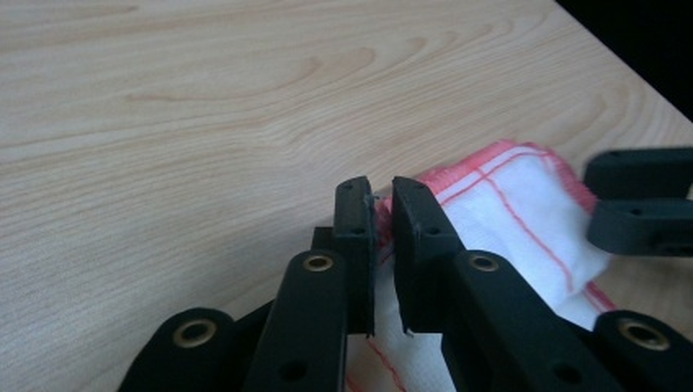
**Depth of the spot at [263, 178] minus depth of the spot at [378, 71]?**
Around -63 mm.

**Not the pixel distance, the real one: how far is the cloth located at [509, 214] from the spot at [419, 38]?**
Around 160 mm.

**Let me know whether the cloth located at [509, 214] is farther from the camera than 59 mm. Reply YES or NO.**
YES.

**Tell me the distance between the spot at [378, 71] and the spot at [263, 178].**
Around 108 mm.

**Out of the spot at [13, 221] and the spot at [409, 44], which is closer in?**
The spot at [13, 221].

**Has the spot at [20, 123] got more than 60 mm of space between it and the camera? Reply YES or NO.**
YES.

